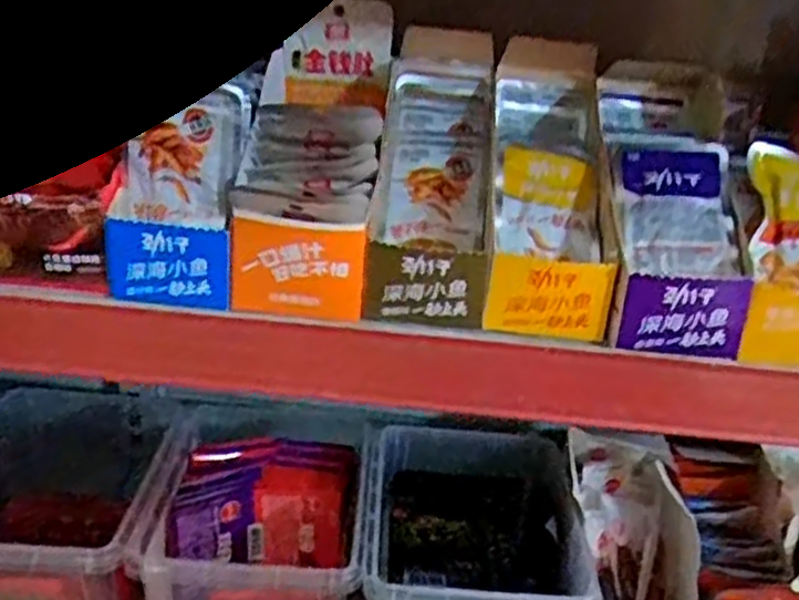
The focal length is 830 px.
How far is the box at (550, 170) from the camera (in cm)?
54.5
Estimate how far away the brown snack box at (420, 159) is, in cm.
53.9
